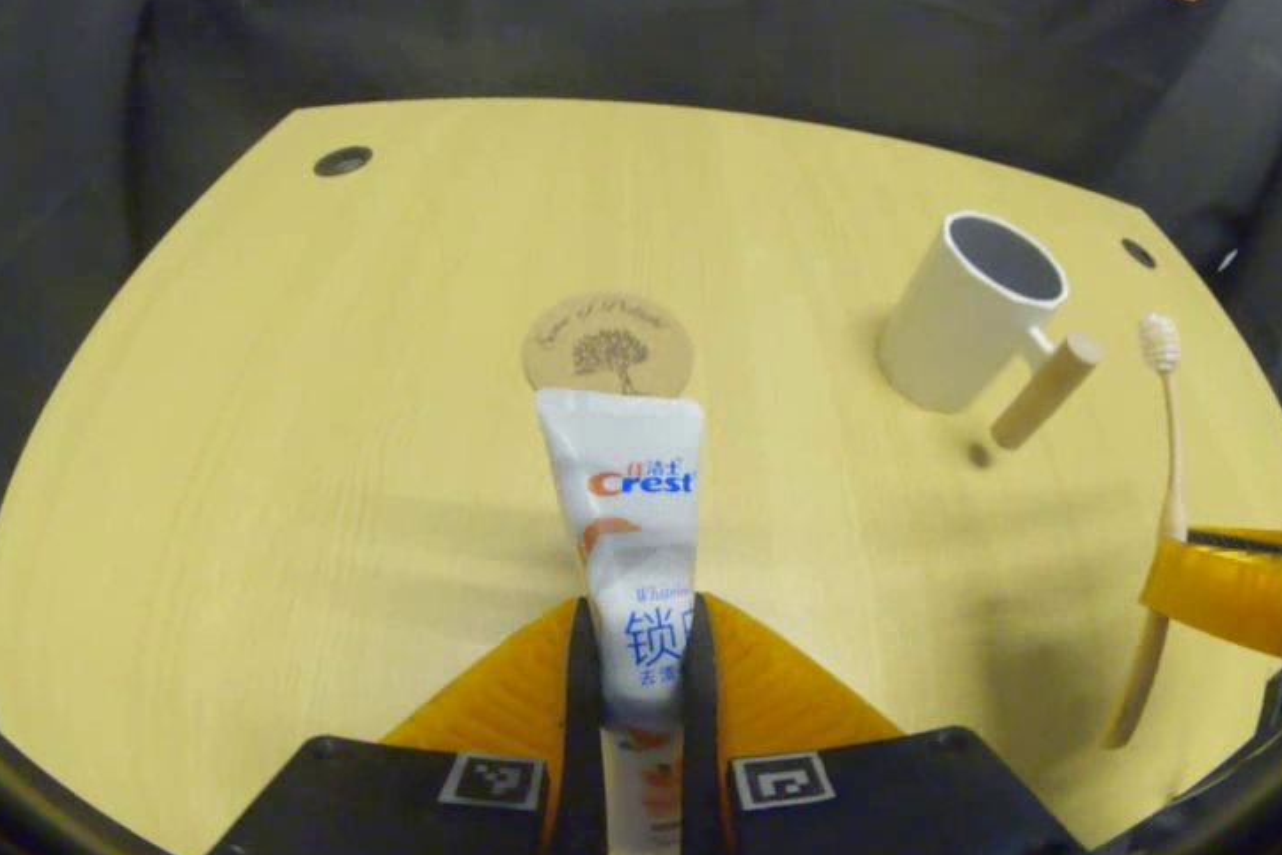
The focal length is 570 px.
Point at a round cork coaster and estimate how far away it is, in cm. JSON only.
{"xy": [607, 345], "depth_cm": 34.5}
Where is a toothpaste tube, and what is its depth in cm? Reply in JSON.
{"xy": [621, 439], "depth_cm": 12.3}
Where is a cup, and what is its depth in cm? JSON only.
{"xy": [984, 297], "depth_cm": 25.7}
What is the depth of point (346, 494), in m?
0.257
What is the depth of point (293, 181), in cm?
46.8
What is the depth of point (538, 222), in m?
0.437
